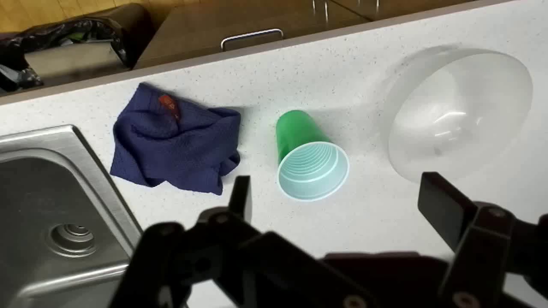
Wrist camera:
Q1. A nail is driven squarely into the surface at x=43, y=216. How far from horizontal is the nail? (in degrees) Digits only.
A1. 84

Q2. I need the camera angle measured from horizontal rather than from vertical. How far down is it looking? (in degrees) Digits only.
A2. 55

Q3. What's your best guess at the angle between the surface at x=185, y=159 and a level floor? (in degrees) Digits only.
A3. 10

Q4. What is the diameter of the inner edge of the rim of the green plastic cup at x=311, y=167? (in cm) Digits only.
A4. 8.5

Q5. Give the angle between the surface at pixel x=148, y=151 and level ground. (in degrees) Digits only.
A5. 24

